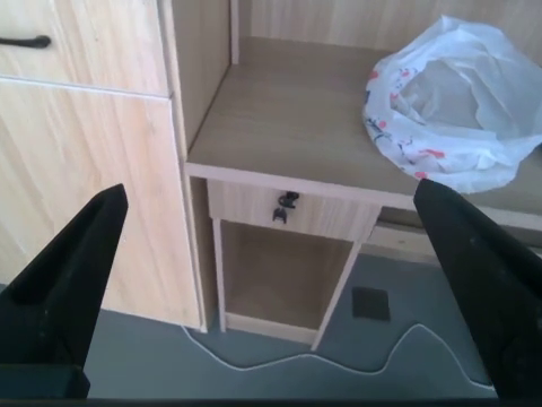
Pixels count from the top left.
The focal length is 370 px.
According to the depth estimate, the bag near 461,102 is 68.3 centimeters from the camera.
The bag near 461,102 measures 26.4 centimeters across.
